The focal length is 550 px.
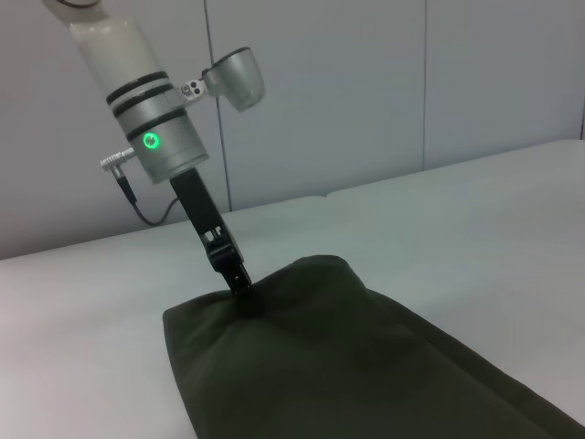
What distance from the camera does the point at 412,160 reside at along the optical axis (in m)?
1.04

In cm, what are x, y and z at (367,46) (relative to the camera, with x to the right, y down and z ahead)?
(11.8, -29.3, 93.2)

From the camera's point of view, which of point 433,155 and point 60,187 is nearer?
point 60,187

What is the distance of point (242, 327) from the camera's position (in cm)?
53.5

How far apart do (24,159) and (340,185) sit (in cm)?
50.4

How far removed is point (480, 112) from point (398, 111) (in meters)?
0.18

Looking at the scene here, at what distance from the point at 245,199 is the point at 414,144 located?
13.28 inches

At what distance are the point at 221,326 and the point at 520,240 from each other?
1.304 feet

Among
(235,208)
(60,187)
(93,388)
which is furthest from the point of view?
(235,208)

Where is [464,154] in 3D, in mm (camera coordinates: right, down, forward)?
(325, -131, 1081)

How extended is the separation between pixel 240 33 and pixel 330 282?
1.458 ft

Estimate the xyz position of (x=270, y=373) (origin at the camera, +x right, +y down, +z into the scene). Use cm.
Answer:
(-2.3, 12.9, 47.0)

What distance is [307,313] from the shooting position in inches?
21.64

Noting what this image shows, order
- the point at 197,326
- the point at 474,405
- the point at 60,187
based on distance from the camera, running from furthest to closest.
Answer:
the point at 60,187 → the point at 197,326 → the point at 474,405

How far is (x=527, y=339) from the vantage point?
0.49 metres

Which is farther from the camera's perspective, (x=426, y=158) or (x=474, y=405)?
(x=426, y=158)

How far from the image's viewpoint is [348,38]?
0.92m

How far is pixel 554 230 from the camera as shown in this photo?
718 mm

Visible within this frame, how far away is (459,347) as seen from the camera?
0.48m

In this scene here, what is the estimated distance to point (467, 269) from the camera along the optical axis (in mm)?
633

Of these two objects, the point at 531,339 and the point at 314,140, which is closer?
the point at 531,339

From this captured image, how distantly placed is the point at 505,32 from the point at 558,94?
193mm

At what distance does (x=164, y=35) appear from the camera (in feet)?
2.64
